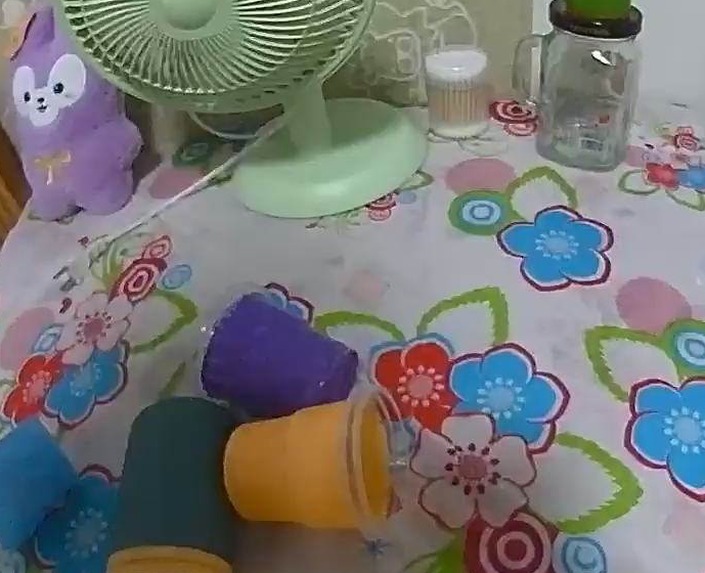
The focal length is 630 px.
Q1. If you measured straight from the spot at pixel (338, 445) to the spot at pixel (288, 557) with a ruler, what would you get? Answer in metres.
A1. 0.085 metres

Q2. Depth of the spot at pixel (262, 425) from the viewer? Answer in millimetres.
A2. 317 millimetres

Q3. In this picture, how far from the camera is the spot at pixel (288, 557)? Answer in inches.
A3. 12.5 inches

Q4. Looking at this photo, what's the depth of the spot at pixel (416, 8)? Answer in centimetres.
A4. 56.5 centimetres

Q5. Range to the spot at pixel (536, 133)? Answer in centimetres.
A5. 54.7 centimetres

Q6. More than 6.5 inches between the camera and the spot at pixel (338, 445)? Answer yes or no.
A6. Yes

